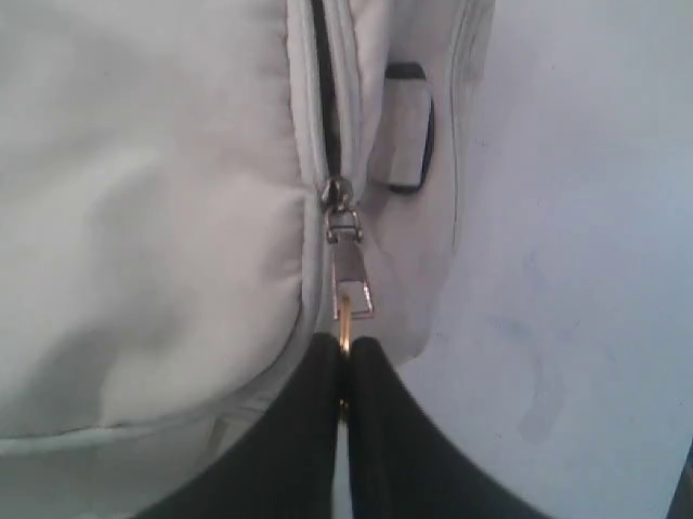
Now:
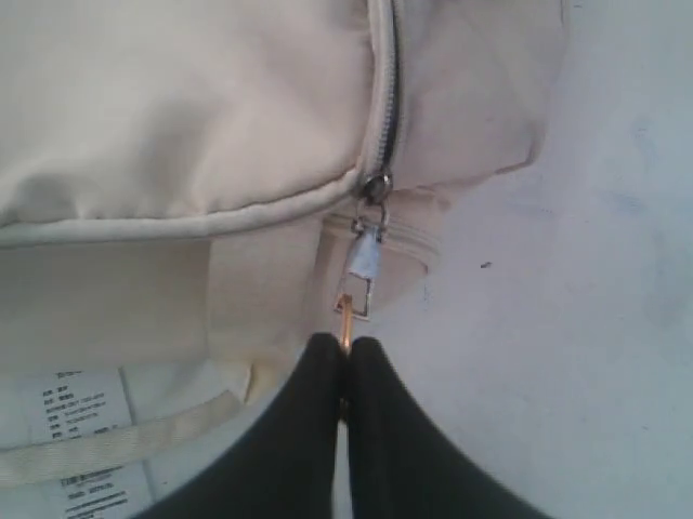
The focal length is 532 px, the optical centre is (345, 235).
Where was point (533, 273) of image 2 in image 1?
[427, 397]
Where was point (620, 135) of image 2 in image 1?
[513, 265]
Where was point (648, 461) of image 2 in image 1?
out of view
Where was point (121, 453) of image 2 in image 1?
out of view
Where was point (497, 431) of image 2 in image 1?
out of view
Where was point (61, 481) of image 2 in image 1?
out of view
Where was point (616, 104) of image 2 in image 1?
[511, 236]
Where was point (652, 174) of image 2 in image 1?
[538, 302]
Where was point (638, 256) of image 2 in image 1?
[521, 380]
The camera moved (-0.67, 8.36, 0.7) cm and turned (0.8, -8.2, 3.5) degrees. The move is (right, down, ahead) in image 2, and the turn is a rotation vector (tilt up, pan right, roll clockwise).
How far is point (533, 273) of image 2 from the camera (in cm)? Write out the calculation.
Same point in image 1: (427, 397)
Lens distortion: small
Corrected for the turn = (427, 397) rotated by (-0.8, 8.2, -3.5) degrees = (518, 403)
Parallax in y = 403 − 273 = 130 px
Pixels from centre = 403 − 235 = 168 px
Depth = (focal length × move down − pixels from centre × move ahead) / parallax = (532 × 8.36 − 168 × 0.7) / 130 = (4447.52 − 117.6) / 130 = 4329.92 / 130 = 33.3 cm
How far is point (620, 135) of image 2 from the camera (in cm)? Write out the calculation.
Same point in image 1: (513, 265)
Lens distortion: small
Corrected for the turn = (513, 265) rotated by (-0.8, 8.2, -3.5) degrees = (603, 261)
Parallax in y = 261 − 135 = 126 px
Pixels from centre = 261 − 235 = 26 px
Depth = (focal length × move down − pixels from centre × move ahead) / parallax = (532 × 8.36 − 26 × 0.7) / 126 = (4447.52 − 18.2) / 126 = 4429.32 / 126 = 35.2 cm
